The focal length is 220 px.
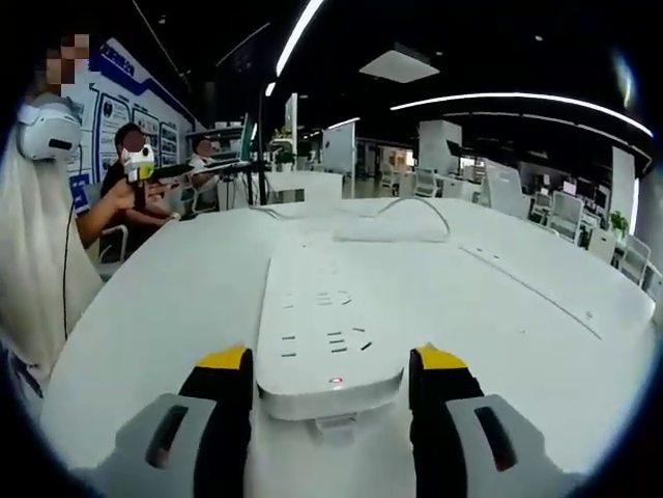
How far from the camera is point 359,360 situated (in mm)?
90

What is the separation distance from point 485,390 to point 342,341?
110mm

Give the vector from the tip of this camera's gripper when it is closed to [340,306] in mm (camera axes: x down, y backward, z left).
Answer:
(-22, -4, 6)

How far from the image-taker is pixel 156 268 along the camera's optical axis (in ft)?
0.810

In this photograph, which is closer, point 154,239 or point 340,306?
point 340,306

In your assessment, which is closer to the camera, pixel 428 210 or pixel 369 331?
pixel 369 331

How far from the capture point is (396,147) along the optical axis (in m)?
5.150

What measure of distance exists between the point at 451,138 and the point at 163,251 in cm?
679.7

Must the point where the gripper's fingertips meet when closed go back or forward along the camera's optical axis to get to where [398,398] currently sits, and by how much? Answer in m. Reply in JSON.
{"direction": "back", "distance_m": 0.023}

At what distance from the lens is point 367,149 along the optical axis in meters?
5.124

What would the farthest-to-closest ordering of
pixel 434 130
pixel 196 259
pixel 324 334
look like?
1. pixel 434 130
2. pixel 196 259
3. pixel 324 334

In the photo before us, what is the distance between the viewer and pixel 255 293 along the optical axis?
209mm

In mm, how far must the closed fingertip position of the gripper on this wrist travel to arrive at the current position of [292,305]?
42

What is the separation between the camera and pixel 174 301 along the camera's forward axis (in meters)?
0.183

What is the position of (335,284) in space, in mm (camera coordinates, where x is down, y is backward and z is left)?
(24, -158, -3)

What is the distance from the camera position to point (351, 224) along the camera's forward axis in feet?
1.424

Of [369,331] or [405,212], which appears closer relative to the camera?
[369,331]

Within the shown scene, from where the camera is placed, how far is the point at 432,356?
8.8cm

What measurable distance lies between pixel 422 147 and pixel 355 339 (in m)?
6.700

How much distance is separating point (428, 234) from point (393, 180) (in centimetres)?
447.9

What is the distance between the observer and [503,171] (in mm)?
944

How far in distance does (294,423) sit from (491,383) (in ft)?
0.433

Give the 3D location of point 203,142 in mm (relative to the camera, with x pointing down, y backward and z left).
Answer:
(-1262, -1967, 1467)

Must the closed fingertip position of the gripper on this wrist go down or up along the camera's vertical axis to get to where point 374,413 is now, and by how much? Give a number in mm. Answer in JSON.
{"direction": "down", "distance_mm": 36}

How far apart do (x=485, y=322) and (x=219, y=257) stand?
1.098 feet

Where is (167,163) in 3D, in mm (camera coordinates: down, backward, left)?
(-1522, -2724, 2802)

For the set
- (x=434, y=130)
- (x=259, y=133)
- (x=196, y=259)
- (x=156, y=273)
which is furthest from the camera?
(x=434, y=130)
